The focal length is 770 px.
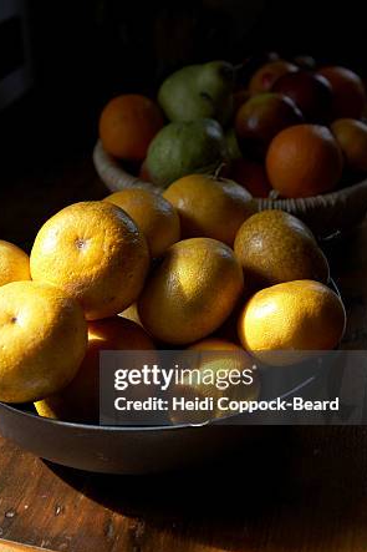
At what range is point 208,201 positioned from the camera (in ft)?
2.21

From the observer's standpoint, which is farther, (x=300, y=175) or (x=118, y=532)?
(x=300, y=175)

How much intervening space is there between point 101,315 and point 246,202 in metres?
0.21

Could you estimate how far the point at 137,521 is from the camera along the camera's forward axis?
55cm

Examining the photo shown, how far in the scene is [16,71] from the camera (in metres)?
1.76

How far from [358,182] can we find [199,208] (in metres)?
0.34

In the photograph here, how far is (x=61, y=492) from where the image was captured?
573 millimetres

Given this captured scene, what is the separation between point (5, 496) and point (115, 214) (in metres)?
0.22

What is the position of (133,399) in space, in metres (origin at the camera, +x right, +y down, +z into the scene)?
(-0.03, 0.08, 0.53)

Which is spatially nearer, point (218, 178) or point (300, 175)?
point (218, 178)

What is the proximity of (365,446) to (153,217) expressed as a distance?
0.25m

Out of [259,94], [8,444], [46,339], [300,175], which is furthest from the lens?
[259,94]

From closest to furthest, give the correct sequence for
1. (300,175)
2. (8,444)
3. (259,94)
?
(8,444) < (300,175) < (259,94)

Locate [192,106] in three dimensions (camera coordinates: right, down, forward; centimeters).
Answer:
(1, -22, 101)

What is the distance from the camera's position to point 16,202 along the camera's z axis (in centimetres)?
116

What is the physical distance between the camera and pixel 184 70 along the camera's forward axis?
1.05 m

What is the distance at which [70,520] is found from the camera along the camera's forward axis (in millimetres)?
547

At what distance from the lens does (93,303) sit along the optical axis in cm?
54

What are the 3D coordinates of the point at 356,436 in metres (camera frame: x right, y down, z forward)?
(0.14, 0.13, 0.63)

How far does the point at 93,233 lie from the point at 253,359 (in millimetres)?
142

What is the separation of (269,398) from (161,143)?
471 millimetres

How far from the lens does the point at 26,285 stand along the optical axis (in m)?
0.52
